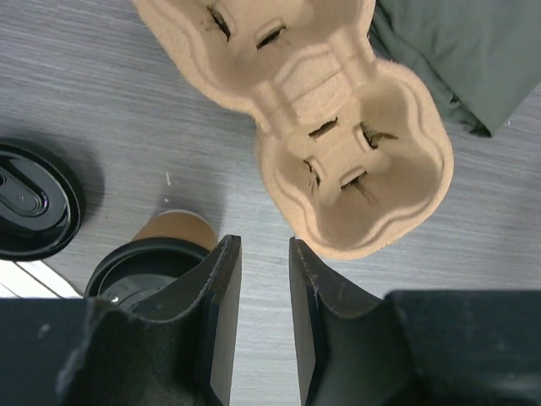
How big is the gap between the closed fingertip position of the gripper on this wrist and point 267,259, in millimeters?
153

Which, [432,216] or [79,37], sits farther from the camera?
[432,216]

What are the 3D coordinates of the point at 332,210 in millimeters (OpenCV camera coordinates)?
(43, 4, 232)

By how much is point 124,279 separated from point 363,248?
13.9 centimetres

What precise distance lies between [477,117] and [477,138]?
4.6 cm

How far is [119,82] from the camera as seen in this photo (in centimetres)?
23.4

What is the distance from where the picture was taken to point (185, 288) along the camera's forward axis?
88mm

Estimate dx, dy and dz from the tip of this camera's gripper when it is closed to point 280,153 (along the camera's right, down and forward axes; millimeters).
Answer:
(8, -48, 42)

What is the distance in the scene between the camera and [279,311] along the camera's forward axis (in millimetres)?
320

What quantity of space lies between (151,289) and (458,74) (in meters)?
0.251

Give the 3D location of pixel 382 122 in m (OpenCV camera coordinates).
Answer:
(0.069, -0.051, 0.206)

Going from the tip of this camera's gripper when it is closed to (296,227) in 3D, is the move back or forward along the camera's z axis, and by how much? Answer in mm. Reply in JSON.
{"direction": "forward", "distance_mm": 48}

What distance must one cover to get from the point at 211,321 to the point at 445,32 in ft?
0.805

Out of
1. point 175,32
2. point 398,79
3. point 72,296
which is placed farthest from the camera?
point 72,296

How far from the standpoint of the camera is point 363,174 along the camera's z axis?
23.6 centimetres

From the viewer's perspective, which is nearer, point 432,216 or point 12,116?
point 12,116

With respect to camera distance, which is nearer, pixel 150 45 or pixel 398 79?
pixel 398 79

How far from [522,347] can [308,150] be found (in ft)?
0.654

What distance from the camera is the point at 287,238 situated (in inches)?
11.59

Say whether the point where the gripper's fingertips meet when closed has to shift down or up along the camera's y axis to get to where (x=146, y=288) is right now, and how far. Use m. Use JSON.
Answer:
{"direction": "down", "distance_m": 0.027}

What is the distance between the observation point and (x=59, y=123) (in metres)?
0.237

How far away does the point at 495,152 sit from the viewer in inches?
11.60

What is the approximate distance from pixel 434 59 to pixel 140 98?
0.701 feet

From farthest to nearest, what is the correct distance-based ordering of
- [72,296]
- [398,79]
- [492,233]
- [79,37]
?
1. [492,233]
2. [72,296]
3. [79,37]
4. [398,79]

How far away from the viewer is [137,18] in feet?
0.729

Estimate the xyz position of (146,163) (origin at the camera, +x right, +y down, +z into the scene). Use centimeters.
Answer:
(-9.6, -3.2, 25.6)

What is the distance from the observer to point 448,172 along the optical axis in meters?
0.196
